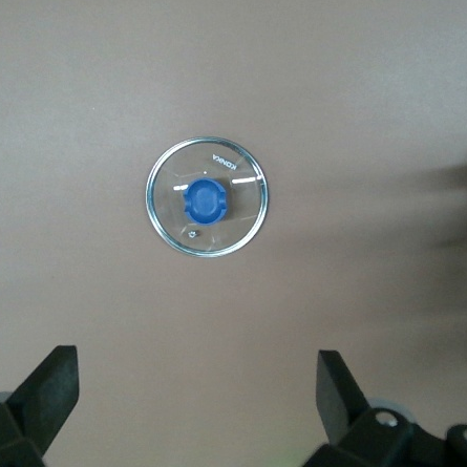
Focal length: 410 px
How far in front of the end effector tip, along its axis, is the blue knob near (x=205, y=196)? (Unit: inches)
roughly 14.6 in
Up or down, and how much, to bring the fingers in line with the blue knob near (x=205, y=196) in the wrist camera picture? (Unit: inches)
2.3 in up
